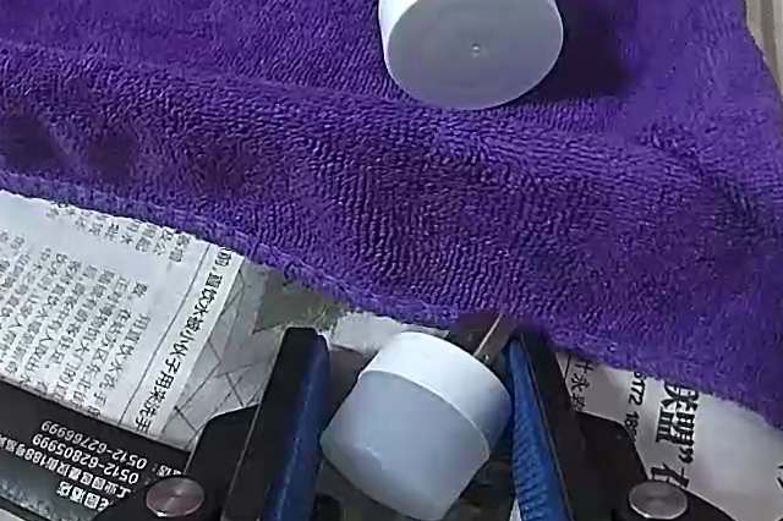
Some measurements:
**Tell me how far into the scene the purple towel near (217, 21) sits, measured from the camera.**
17.9cm, roughly.

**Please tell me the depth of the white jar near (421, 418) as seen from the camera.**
Approximately 10.3cm.

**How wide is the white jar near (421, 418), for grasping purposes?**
Around 2.3cm across.

